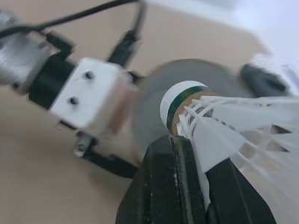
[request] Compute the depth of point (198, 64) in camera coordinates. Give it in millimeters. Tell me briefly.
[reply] It's 153 mm away.
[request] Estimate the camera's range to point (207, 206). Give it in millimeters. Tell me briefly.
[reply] 62 mm or so.
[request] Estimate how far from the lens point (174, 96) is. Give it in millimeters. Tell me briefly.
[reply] Estimated at 121 mm.
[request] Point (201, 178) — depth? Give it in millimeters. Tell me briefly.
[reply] Looks like 67 mm.
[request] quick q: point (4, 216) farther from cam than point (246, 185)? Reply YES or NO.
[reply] YES
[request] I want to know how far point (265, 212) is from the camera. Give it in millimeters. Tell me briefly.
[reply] Close to 61 mm.
